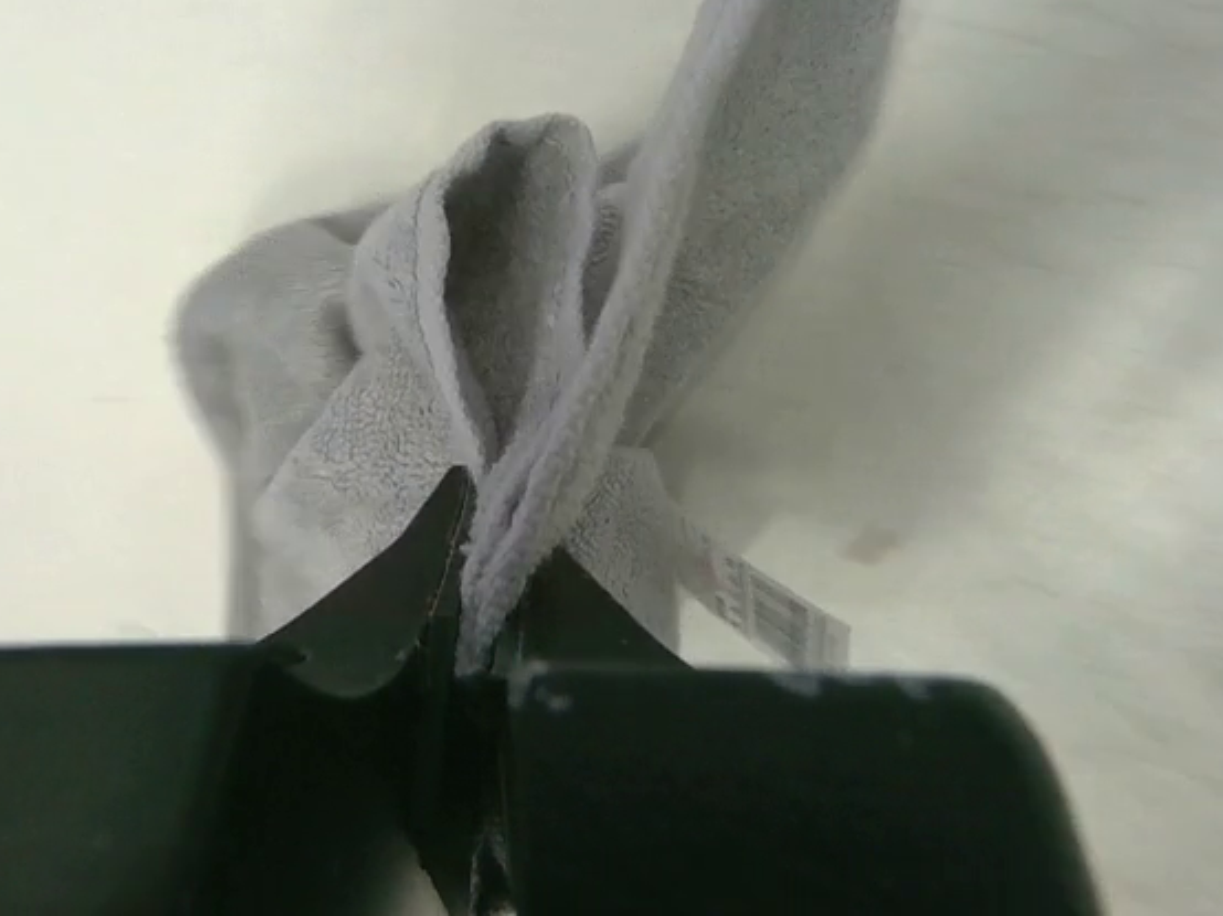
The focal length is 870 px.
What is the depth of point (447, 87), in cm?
22.3
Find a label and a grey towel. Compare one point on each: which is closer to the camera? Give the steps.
Label: pixel (778, 619), depth ~ 22.5 cm
Grey towel: pixel (541, 277), depth ~ 17.4 cm
Comparison: 17.4 < 22.5
Closer: grey towel
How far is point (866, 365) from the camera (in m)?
0.205
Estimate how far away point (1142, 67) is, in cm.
17.4
